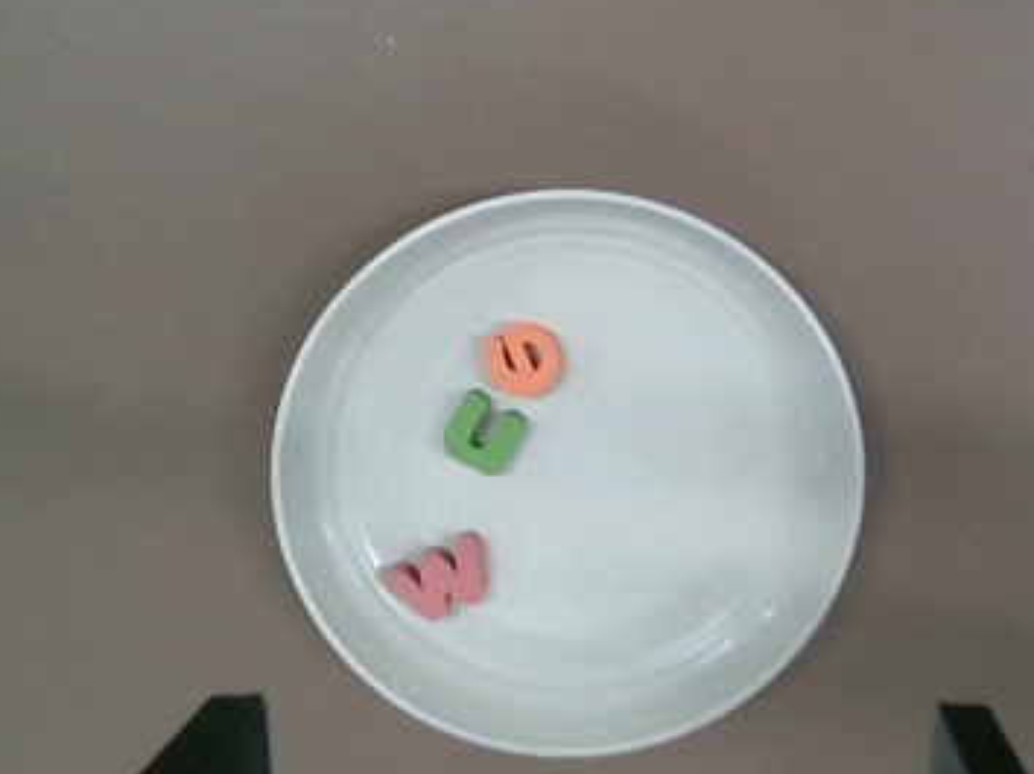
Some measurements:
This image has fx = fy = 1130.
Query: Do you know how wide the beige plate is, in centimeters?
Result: 20.1 centimeters.
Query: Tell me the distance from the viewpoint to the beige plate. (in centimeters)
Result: 40.1 centimeters.
